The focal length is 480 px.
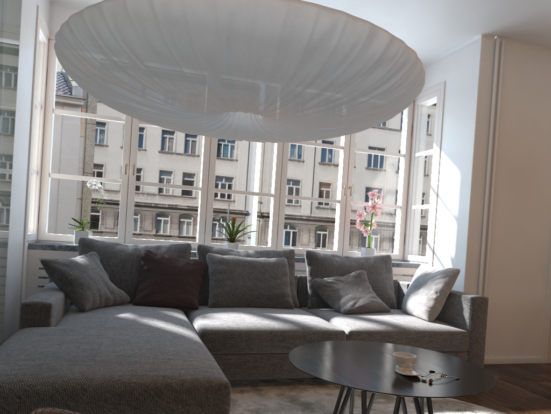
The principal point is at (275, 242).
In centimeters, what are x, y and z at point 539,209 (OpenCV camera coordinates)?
(235, -29, 424)

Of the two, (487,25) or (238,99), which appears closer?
(238,99)

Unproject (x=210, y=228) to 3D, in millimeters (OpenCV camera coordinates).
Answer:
(-591, -128, 4337)

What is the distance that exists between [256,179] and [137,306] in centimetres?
2560

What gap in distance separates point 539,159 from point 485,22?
1.30 metres

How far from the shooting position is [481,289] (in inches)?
159

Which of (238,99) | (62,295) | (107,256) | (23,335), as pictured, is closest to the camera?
(238,99)

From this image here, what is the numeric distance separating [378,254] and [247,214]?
53039 millimetres

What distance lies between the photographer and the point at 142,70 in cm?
155

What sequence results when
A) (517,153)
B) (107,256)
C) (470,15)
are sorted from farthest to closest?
(517,153) → (470,15) → (107,256)

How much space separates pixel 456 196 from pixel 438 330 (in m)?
1.42

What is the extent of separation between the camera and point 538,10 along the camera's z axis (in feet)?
11.6

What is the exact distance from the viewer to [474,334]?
3.39 m

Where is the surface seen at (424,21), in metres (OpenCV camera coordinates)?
(1.20, -1.78, 3.84)

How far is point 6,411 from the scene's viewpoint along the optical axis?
1.63 metres

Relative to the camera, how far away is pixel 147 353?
207 cm

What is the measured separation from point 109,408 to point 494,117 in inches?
149

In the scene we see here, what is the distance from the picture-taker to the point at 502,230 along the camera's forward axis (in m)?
4.13

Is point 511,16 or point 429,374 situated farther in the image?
point 511,16

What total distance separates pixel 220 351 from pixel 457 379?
144 cm

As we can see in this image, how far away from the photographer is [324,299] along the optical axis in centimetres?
375

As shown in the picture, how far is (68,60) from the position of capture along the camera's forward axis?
1694 millimetres
